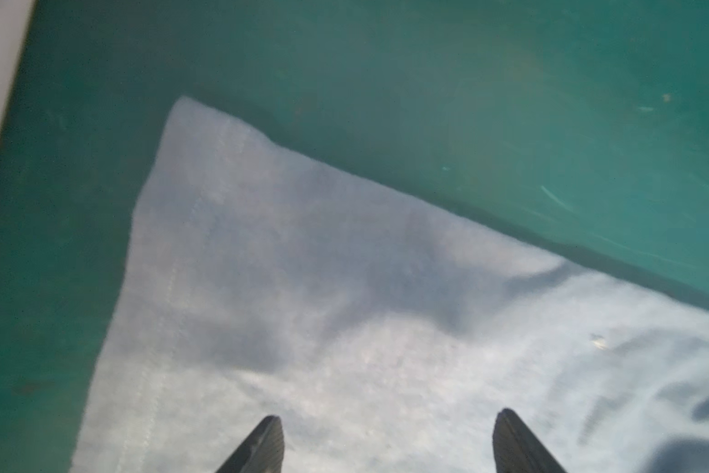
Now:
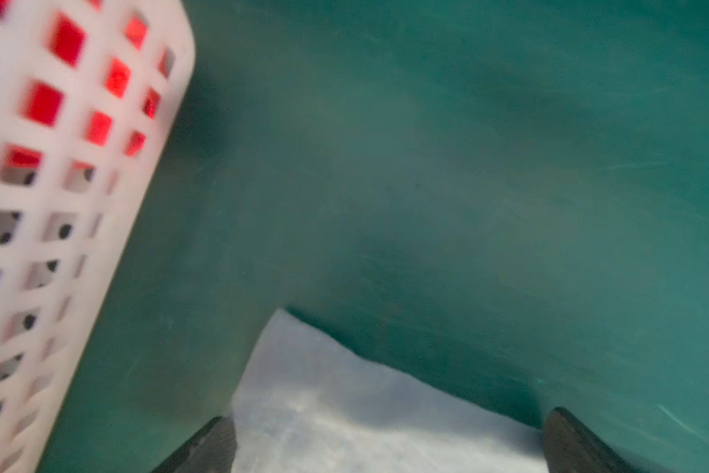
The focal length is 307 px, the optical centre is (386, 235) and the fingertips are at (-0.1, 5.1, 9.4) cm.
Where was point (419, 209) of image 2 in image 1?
out of view
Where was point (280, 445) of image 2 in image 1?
[203, 235]
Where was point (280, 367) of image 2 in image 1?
[192, 152]
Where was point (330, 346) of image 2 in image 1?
[242, 129]
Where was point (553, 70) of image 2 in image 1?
out of view
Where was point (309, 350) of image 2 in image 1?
[220, 134]
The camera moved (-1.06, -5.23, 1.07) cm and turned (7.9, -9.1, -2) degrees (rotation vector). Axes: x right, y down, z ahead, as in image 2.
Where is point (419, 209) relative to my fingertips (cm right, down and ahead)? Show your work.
Same point in image 1: out of view, so can't triangulate
Depth ≈ 10.2 cm
Right of the camera = (x − centre x) × depth ÷ focal length = (419 − 386) × 10.2 ÷ 307 = 1.1 cm
Down from the camera = (y − centre y) × depth ÷ focal length = (209 − 235) × 10.2 ÷ 307 = -0.9 cm
Offset = (right, down, depth) − fingertips = (1.1, -0.9, 10.2) − (-0.1, 5.1, 9.4) = (1.2, -6.0, 0.8) cm
If I closed now, would that point be between the fingertips? no
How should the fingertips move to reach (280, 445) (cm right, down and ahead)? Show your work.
Same point in image 1: (203, 235)
Lens distortion: small
Without the rotation = (203, 235) rotated by (-7.9, 9.1, 2) degrees = (262, 271)
Parallax in y = 271 − 445 = -174 px
Pixels from centre = 271 − 235 = 36 px
Depth = (focal length × move down − pixels from centre × move ahead) ÷ parallax = (307 × (-5.23) − 36 × 1.07) ÷ (-174) = (-1605.61 − 38.52) ÷ (-174) = -1644.13 ÷ (-174) = 9.4 cm
Right of the camera ≈ -3.3 cm
Down from the camera ≈ 6.0 cm
Offset = (right, down, depth) − fingertips = (-3.3, 6.0, 9.4) − (-0.1, 5.1, 9.4) = (-3.2, 0.9, 0.0) cm
If I closed now, would that point be between the fingertips? maybe
